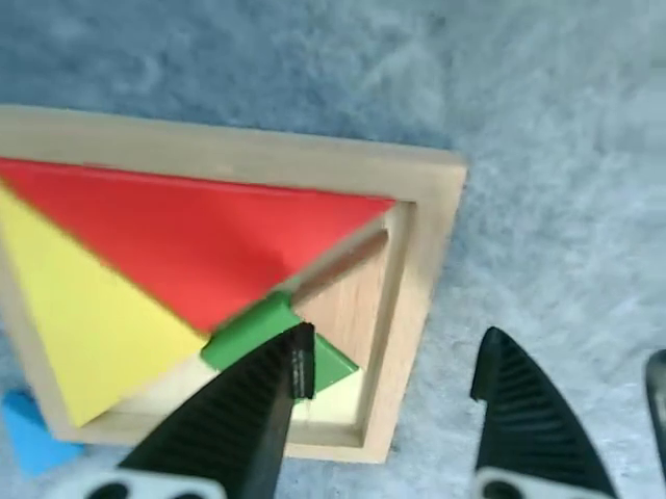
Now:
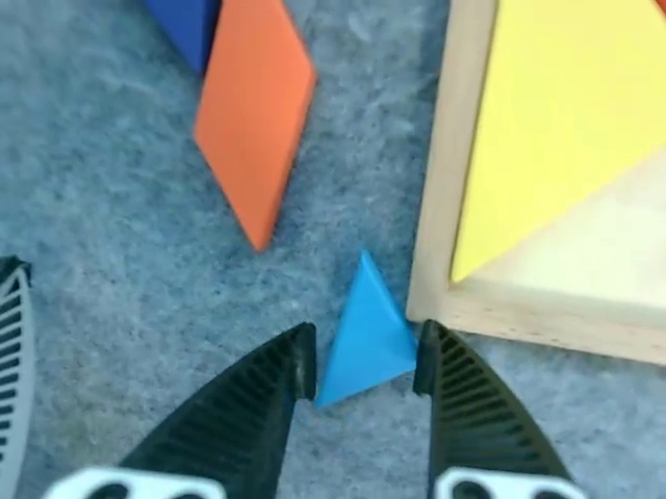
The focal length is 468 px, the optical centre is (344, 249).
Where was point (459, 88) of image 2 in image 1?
[33, 315]
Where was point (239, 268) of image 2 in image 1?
out of view
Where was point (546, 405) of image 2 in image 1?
hidden
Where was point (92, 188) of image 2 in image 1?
out of view
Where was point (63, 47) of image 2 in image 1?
out of view
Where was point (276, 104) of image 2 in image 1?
out of view
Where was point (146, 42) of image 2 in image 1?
out of view
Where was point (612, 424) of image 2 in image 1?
hidden
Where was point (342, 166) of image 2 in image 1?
out of view
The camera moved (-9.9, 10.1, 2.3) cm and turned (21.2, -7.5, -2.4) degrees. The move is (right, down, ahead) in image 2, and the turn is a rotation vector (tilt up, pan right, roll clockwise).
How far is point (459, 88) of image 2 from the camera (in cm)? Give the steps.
Same point in image 1: (33, 315)
Lens distortion: small
Without the rotation = (33, 315) rotated by (-21.2, 7.5, 2.4) degrees = (78, 484)
Disparity in y = 484 - 88 = 396 px
Pixels from centre = 484 - 249 = 235 px
Depth = (focal length × move down - pixels from centre × move ahead) / disparity = (468 × 10.1 - 235 × 2.3) / 396 = (4726.8 - 540.5) / 396 = 4186.3 / 396 = 10.6 cm
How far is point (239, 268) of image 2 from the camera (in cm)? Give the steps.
Same point in image 1: out of view, so can't triangulate
Depth ≈ 13.5 cm
